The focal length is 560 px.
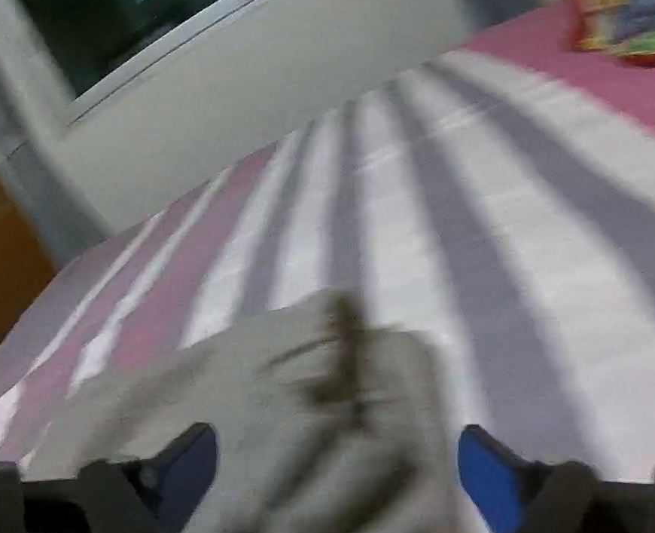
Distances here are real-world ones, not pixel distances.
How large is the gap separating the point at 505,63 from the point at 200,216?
1.988 ft

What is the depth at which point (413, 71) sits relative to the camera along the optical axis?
1207mm

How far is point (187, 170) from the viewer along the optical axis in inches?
84.20

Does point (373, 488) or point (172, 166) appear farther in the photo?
point (172, 166)

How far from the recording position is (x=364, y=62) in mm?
1986

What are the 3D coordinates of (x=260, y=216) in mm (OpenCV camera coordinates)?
(-94, -70, 778)

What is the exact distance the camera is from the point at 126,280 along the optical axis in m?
0.918

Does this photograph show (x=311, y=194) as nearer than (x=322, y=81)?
Yes

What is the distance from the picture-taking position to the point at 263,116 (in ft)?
6.768

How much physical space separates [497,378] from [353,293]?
17.8cm

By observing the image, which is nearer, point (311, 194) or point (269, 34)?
point (311, 194)

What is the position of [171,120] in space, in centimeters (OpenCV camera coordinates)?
(-60.7, -57.3, 207.8)

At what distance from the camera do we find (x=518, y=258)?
35.4 cm

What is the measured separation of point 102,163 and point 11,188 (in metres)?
0.454

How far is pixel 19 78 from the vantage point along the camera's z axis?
2.003m

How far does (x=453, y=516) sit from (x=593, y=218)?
0.228 meters

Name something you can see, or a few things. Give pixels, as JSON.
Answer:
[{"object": "pants", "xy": [308, 417]}]

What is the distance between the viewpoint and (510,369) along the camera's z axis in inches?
10.72
